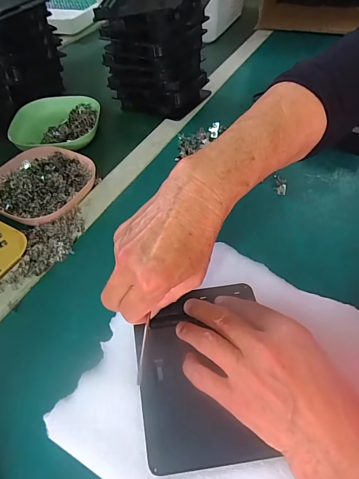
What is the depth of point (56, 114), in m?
0.539
